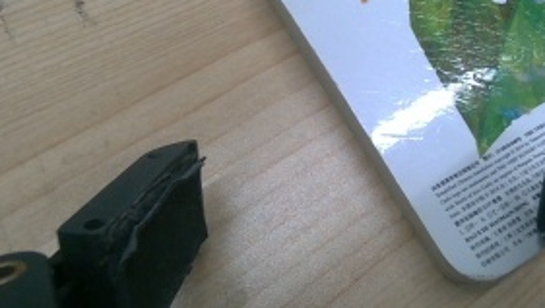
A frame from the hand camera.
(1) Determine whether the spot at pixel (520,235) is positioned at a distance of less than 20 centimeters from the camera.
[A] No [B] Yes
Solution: B
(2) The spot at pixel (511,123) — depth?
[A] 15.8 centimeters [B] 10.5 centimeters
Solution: B
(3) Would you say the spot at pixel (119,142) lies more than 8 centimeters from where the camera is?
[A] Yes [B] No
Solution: A
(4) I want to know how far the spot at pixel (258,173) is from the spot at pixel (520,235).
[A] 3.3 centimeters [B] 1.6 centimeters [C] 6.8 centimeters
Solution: C
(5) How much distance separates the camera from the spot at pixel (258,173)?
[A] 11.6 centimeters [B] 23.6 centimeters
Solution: A
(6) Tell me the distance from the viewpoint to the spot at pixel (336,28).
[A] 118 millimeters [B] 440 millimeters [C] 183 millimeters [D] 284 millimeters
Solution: A
